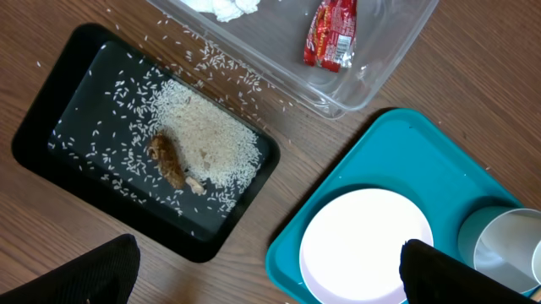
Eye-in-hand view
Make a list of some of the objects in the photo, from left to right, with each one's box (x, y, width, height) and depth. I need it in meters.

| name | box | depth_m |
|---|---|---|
| black tray | [12, 24, 268, 239] | 0.349 |
| white rice pile | [147, 80, 113, 113] | 0.360 |
| clear plastic container | [148, 0, 290, 119] | 0.347 |
| brown chicken drumstick | [148, 131, 37, 58] | 0.334 |
| teal tray | [265, 109, 257, 194] | 0.378 |
| white plate | [300, 189, 133, 115] | 0.392 |
| red snack packet | [303, 0, 54, 73] | 0.327 |
| light blue cup | [457, 206, 81, 87] | 0.393 |

